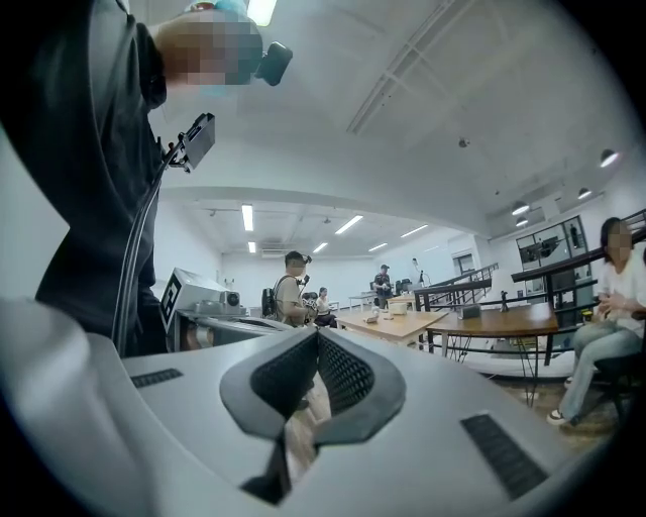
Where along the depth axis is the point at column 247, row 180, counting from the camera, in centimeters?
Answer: The point at column 247, row 180 sits about 134.9 cm away.
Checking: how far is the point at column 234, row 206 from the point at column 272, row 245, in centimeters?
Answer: Just about 330.8 cm.
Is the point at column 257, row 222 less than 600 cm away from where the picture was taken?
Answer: yep
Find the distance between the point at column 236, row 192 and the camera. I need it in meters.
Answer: Looks like 1.362 m.
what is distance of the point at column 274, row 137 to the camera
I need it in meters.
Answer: I'd say 1.585 m.
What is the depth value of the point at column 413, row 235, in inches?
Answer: Somewhere near 233.9 in.
